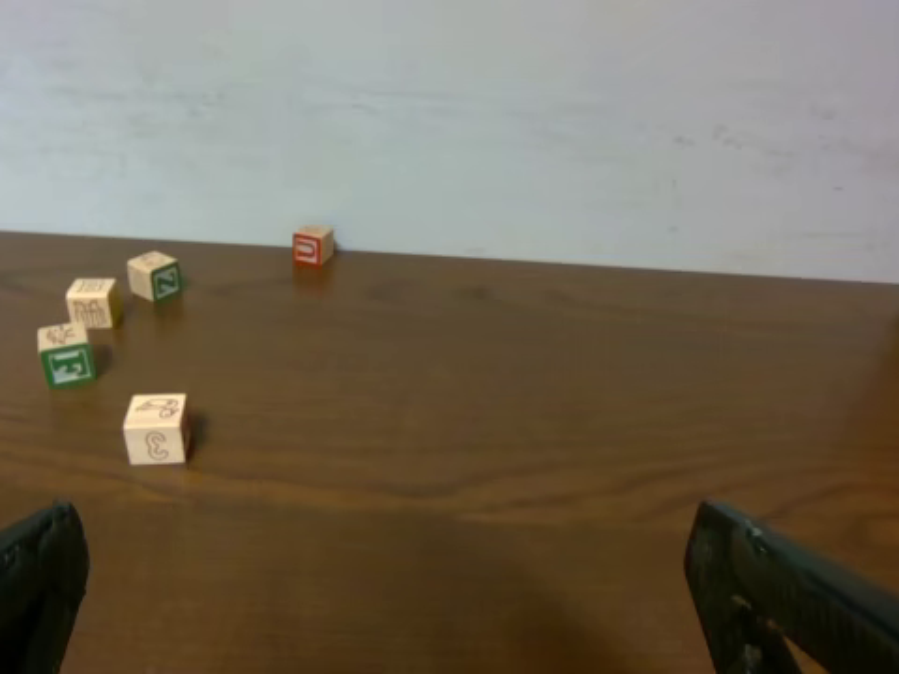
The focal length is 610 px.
Prompt: Operator question: is the green-printed cube seen at (68, 358) to the gripper's left in this view? Return a boolean.
Response: true

Prompt: How far ahead along the tool axis is the green-printed cube seen at (68, 358) from the TCP? Answer in inches. Just the number.
Response: 10.9

Prompt: how far left-right is the whitish block seen at (154, 420) relative to the hand
Answer in inches.
Response: 4.8 to the left

Prompt: From the fingertips, how far forward (along the gripper axis) is the whitish block seen at (154, 420)? Answer in inches. Just the number.
Response: 8.2

